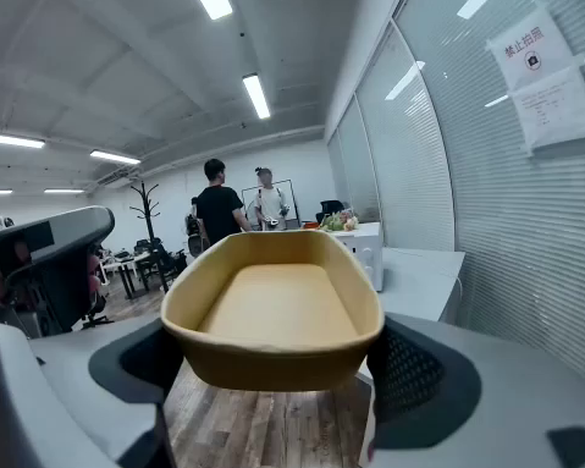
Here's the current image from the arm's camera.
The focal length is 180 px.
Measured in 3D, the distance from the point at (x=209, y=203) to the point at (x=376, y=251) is 1.8 meters.
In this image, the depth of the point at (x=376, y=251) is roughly 0.8 meters.
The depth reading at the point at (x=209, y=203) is 2.0 meters.
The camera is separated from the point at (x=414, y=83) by 1.0 meters.
